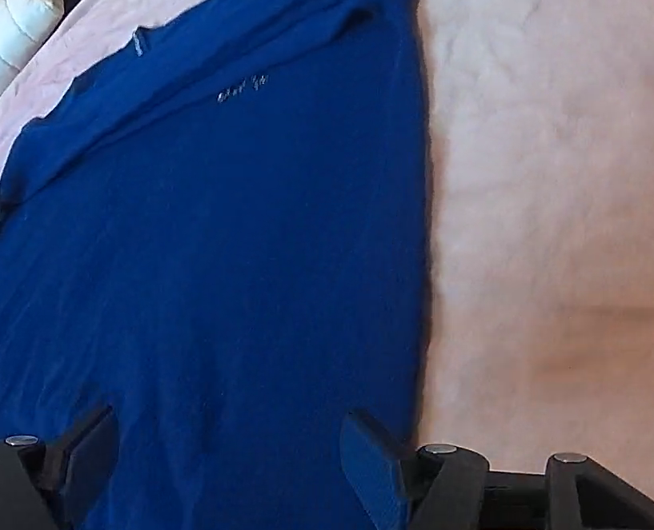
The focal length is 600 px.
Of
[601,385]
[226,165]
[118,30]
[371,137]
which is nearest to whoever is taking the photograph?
[601,385]

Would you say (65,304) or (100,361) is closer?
(100,361)

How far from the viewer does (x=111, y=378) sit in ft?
0.955

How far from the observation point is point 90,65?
24.49 inches

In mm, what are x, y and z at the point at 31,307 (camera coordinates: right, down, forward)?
(-203, 29, 379)

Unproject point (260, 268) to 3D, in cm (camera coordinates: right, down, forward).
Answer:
(-3.1, 0.2, 27.9)

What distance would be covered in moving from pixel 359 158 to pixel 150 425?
6.26 inches

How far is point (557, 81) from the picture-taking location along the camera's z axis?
24.7cm

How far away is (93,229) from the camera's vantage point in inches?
15.45

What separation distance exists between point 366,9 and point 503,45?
0.369ft

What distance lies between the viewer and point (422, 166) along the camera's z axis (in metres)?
0.262

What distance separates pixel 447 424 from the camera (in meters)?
0.193

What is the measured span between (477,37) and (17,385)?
0.342 meters

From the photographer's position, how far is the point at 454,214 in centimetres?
24.0

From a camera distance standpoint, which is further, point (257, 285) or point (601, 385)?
point (257, 285)

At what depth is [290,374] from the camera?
23.4cm

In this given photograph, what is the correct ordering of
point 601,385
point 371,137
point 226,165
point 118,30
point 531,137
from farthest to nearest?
point 118,30
point 226,165
point 371,137
point 531,137
point 601,385

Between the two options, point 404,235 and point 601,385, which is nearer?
point 601,385

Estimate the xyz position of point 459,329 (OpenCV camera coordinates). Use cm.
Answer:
(4.8, 2.3, 21.0)

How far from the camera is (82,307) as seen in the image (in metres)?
0.349

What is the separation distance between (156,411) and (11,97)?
28.42 inches

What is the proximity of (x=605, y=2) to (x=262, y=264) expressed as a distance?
0.714 ft

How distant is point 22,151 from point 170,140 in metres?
0.216
